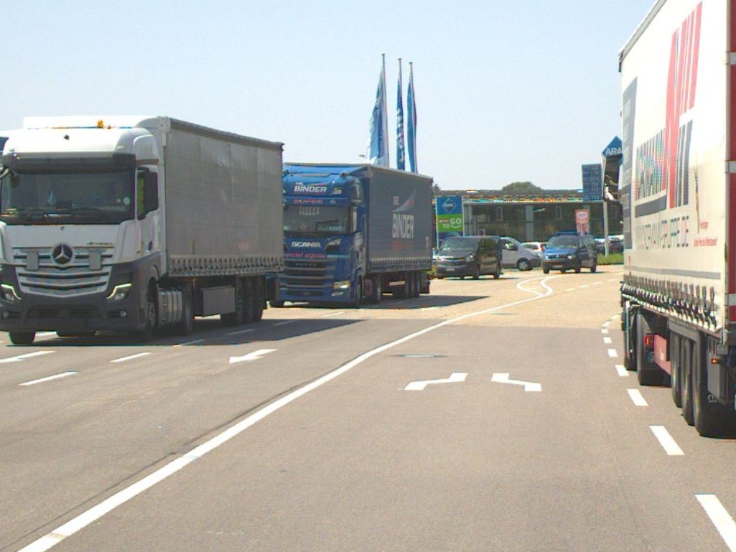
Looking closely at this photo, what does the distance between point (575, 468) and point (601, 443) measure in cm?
229

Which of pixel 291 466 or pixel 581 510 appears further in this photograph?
pixel 291 466

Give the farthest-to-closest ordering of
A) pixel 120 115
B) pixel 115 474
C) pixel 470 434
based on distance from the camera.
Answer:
1. pixel 120 115
2. pixel 470 434
3. pixel 115 474

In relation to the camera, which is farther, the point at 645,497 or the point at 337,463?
the point at 337,463

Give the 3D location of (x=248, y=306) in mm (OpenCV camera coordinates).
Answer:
(-2436, 630, 50248)

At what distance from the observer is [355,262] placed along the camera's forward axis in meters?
67.7

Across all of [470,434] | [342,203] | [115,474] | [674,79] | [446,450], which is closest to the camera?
[115,474]

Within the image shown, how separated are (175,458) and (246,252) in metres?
31.9

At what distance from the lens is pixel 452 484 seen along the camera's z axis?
1605 centimetres

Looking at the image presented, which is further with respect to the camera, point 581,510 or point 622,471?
point 622,471

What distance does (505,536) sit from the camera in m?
13.3

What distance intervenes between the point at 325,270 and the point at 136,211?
85.0 ft

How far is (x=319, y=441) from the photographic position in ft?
63.8

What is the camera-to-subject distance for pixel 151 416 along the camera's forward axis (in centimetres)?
2231

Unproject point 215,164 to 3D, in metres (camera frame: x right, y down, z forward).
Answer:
(-2.88, -2.09, 46.55)

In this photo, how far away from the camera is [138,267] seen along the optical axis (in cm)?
4183

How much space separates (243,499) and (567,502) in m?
1.97

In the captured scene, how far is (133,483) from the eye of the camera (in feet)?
52.0

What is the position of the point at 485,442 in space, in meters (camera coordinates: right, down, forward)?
(0.93, 1.31, 19.46)

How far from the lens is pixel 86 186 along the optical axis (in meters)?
43.8

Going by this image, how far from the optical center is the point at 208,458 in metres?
17.7

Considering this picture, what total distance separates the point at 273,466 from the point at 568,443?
10.2ft

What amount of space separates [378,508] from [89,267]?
91.0 ft
